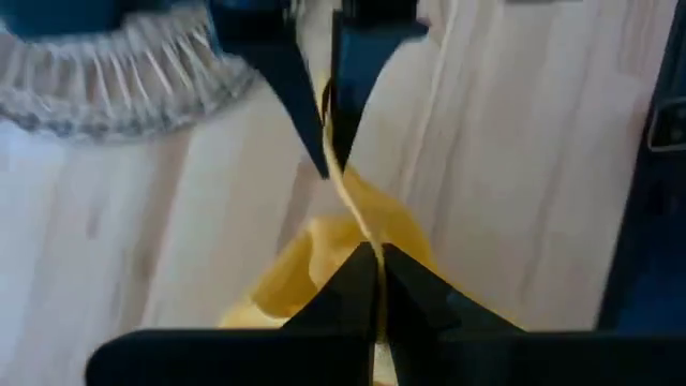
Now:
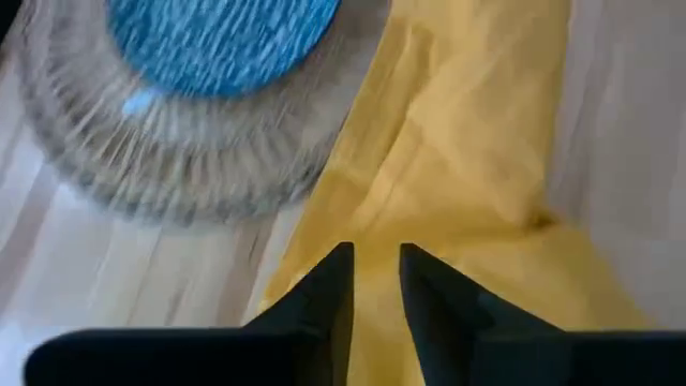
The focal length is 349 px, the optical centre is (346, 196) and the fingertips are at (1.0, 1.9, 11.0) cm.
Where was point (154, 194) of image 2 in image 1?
[55, 114]
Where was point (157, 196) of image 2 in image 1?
[58, 117]
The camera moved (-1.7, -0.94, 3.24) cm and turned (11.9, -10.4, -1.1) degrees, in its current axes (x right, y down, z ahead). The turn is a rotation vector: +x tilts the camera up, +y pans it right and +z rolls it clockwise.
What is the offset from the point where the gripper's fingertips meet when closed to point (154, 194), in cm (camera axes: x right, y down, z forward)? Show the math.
Match in image 1: (55, 114)
Lens distortion: small
Without the rotation = (55, 114) rotated by (-11.9, 10.4, 1.1) degrees = (155, 189)
Disparity in y = 189 − 194 = -5 px, too small to triangulate
Estimated depth ≈ 28.4 cm
Right of the camera = (x − centre x) × depth ÷ focal length = (154 − 346) × 28.4 ÷ 349 = -15.6 cm
Down from the camera = (y − centre y) × depth ÷ focal length = (194 − 196) × 28.4 ÷ 349 = -0.2 cm
Offset = (right, down, depth) − fingertips = (-15.6, -0.2, 28.4) − (1.0, 1.9, 11.0) = (-16.6, -2.1, 17.4) cm
Between the fingers? no
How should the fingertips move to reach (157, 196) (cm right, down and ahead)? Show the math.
Match in image 1: (58, 117)
Lens distortion: small
Without the rotation = (58, 117) rotated by (-11.9, 10.4, 1.1) degrees = (157, 192)
Disparity in y = 192 − 196 = -4 px, too small to triangulate
Estimated depth ≈ 28.2 cm
Right of the camera ≈ -15.5 cm
Down from the camera ≈ 0.0 cm
Offset = (right, down, depth) − fingertips = (-15.5, 0.0, 28.2) − (1.0, 1.9, 11.0) = (-16.5, -1.9, 17.2) cm
Between the fingers? no
